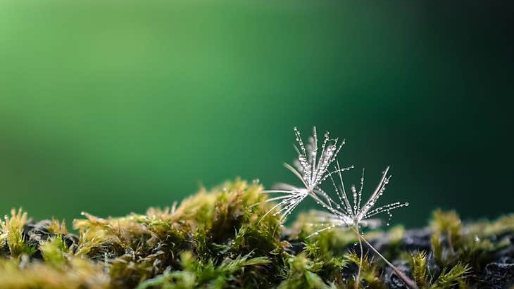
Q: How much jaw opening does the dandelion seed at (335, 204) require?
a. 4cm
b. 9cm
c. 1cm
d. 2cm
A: c
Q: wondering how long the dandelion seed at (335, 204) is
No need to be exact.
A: 2cm
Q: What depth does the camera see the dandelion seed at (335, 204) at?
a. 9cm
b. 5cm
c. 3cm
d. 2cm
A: b
